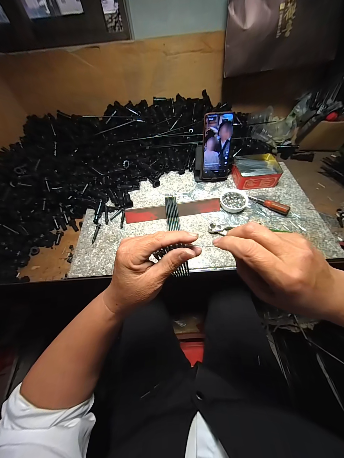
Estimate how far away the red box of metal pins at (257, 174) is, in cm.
51.2
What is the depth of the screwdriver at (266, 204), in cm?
45.3
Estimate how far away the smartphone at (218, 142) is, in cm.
46.9
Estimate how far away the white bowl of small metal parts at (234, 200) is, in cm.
46.3
